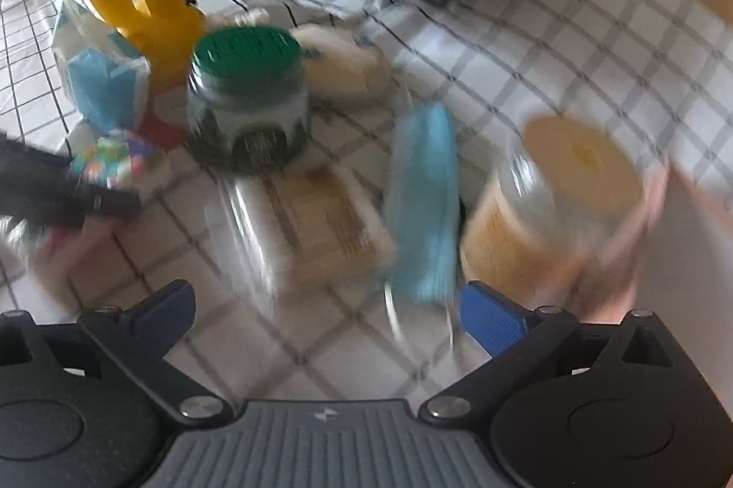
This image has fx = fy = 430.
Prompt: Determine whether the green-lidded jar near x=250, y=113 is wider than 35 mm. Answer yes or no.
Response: Yes.

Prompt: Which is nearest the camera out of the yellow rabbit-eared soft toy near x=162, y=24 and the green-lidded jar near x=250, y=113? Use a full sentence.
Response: Of the yellow rabbit-eared soft toy near x=162, y=24 and the green-lidded jar near x=250, y=113, the camera is closer to the green-lidded jar.

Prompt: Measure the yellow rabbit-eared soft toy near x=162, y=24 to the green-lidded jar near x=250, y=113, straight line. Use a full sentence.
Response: The real-world distance between the yellow rabbit-eared soft toy near x=162, y=24 and the green-lidded jar near x=250, y=113 is approximately 4.9 in.

